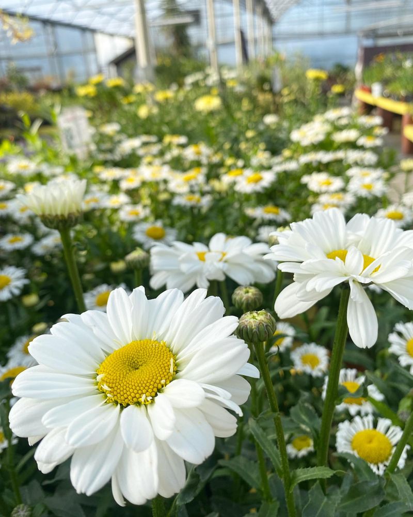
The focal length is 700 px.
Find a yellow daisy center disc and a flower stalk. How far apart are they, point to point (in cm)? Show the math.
Yellow daisy center disc: pixel (137, 372), depth ≈ 24.1 cm
Flower stalk: pixel (334, 377), depth ≈ 27.9 cm
Difference across the image ≈ 7.5 cm
Depth difference = 27.9 - 24.1 = 3.8 cm
Straight-line distance = √(difference across the image² + depth difference²) = √(7.5² + 3.8²) = 8.4 cm
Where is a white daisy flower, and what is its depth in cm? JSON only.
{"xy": [133, 393], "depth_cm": 23.7}
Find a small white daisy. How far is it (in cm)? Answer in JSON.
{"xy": [370, 441], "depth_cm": 35.6}
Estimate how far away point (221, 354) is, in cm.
23.2
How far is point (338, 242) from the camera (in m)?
0.292
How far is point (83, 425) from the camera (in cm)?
22.3
